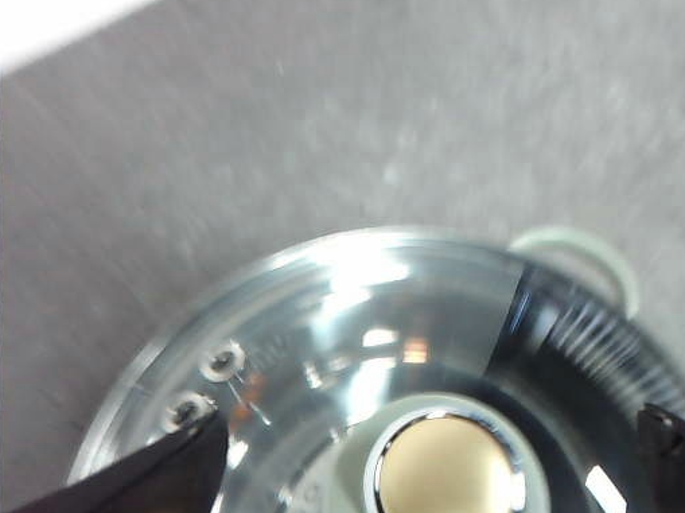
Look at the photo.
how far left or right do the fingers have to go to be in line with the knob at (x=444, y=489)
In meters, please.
0.003m to the right

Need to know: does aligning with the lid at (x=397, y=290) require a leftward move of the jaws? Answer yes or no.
Yes

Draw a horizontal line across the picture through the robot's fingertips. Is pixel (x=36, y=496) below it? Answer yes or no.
Yes

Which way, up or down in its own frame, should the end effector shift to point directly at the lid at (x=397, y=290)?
Down

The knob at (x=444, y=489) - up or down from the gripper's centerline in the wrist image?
Down

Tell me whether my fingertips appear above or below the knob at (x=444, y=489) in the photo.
Above

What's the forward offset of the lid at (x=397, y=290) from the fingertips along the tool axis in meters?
~0.149m

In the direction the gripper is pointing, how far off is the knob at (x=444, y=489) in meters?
~0.029m

